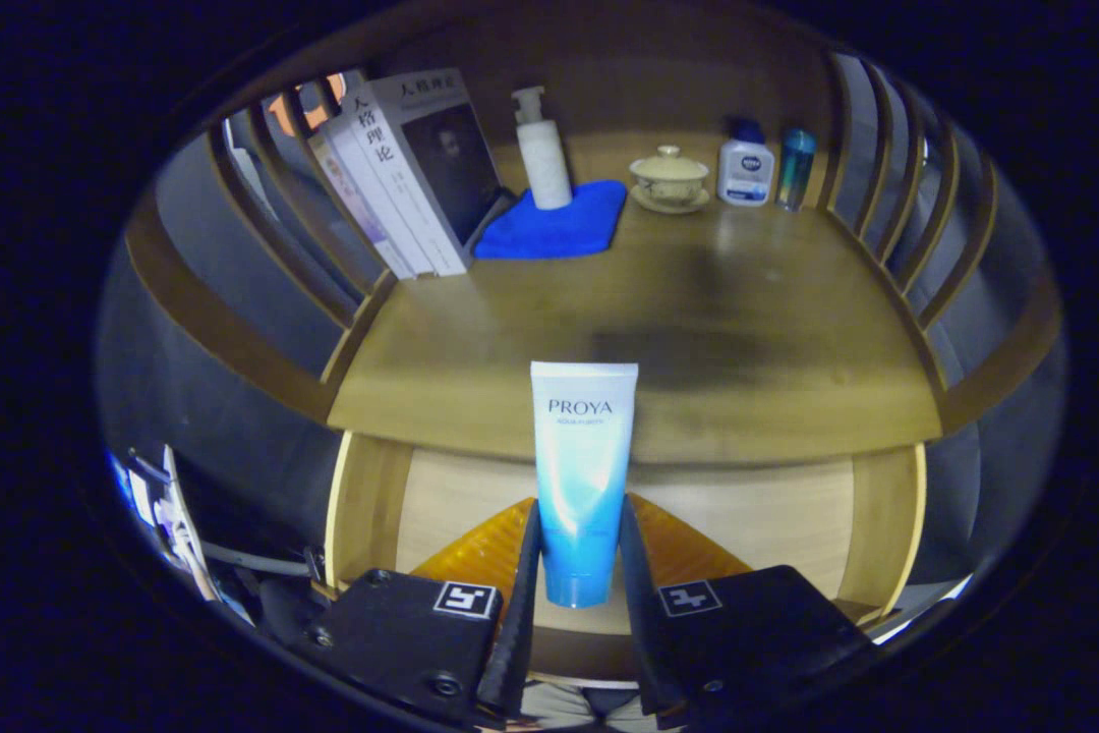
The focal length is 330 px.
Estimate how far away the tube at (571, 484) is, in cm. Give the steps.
Physical size ≈ 3.3 cm
Opposite edges: (538, 484), (624, 484)
Apparent size = 624 - 538 = 86 px
Distance from the camera = focal length · physical size / apparent size = 330 · 3.3 / 86 = 12.7 cm
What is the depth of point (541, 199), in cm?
31.9
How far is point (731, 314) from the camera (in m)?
0.23
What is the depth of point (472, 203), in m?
0.29
